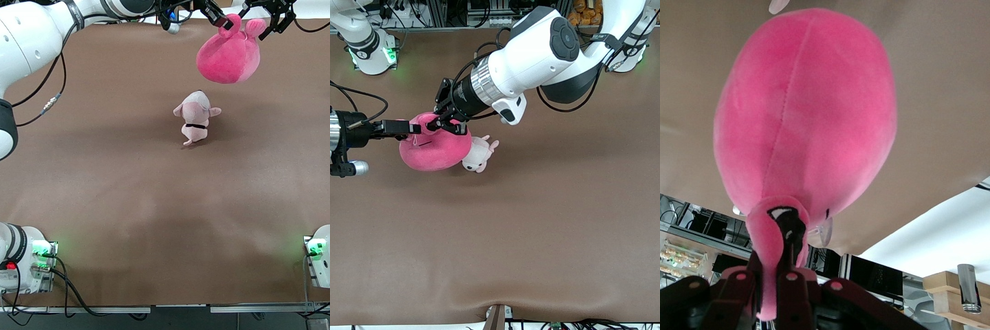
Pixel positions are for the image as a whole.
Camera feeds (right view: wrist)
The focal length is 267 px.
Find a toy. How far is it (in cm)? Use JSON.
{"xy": [806, 116], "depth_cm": 16.0}
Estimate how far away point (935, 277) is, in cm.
123.5
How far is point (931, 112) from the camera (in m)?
0.552
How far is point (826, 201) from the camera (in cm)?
16.2
